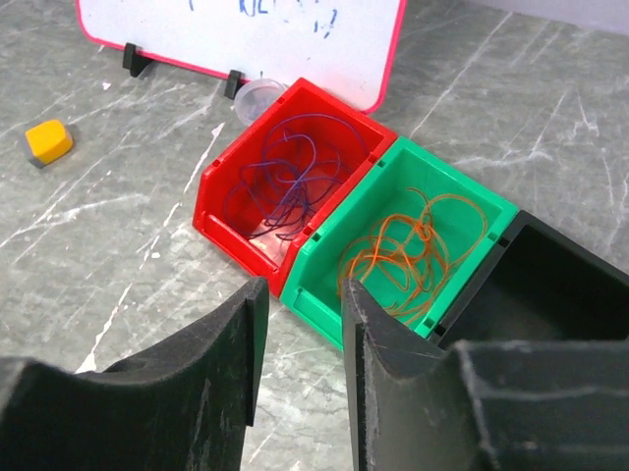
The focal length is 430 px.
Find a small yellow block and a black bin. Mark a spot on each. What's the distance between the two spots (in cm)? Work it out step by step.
Small yellow block: pixel (48, 139), depth ≈ 50.0 cm
Black bin: pixel (543, 293), depth ≈ 39.4 cm
Offset across the image ≈ 55.5 cm
Depth offset = 50.0 − 39.4 = 10.6 cm
Total distance = √(offset across the image² + depth offset²) = √(55.5² + 10.6²) = 56.5 cm
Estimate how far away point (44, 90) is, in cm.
56.0
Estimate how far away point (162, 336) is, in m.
0.418
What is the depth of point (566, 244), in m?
0.334
